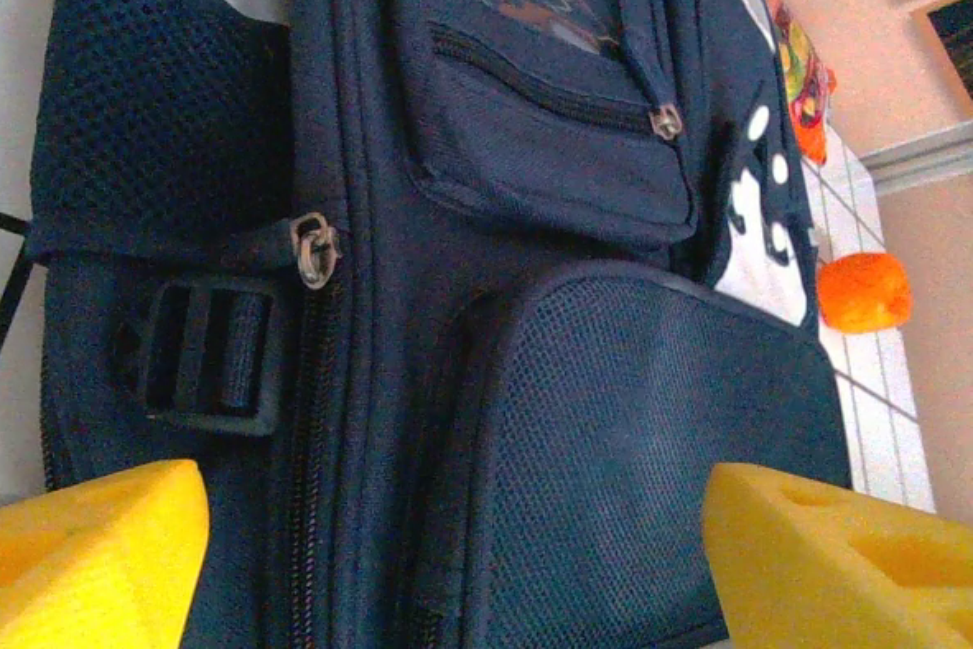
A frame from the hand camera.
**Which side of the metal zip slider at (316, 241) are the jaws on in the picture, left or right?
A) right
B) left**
A

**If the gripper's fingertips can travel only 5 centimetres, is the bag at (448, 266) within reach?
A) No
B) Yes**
A

